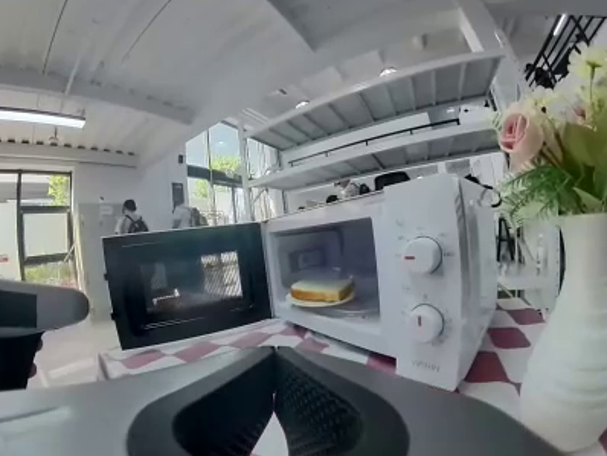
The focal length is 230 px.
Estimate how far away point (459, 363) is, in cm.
18.9
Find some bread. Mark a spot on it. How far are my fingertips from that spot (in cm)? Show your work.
Where the fingertips would meet: at (264, 346), depth ≈ 10.7 cm
Bread: at (330, 292), depth ≈ 45.4 cm
Ahead = object depth − fingertip depth = 45.4 − 10.7 = 34.7 cm
Right of the fingertips ≈ 11.2 cm
Down from the fingertips ≈ 5.6 cm
Distance = √(ahead² + right² + down²) = √(34.7² + 11.2² + 5.6²) = 36.9 cm
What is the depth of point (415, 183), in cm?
21.7
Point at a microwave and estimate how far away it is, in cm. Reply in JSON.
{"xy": [414, 246], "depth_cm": 21.8}
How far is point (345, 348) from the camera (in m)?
0.375
